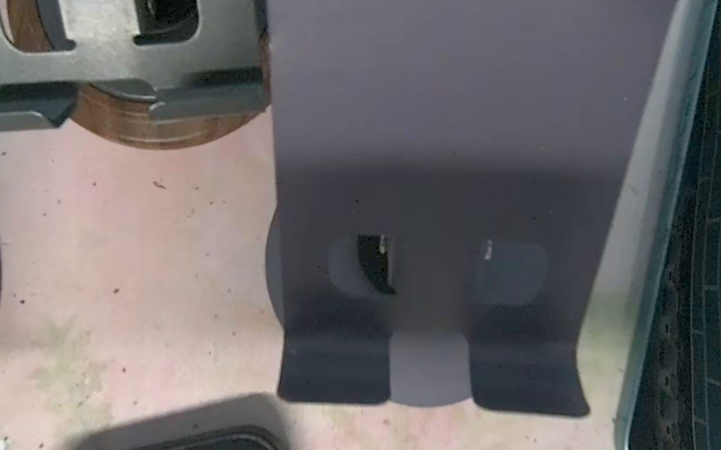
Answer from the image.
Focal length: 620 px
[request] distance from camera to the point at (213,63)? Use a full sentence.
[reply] The camera is separated from the point at (213,63) by 0.142 m.
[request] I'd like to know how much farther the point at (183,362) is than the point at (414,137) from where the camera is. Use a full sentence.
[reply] Measured from the camera, the point at (183,362) sits behind the point at (414,137) by 0.082 m.
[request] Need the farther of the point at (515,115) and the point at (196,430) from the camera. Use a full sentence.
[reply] Between the point at (515,115) and the point at (196,430), the more distant from the lens is the point at (196,430).
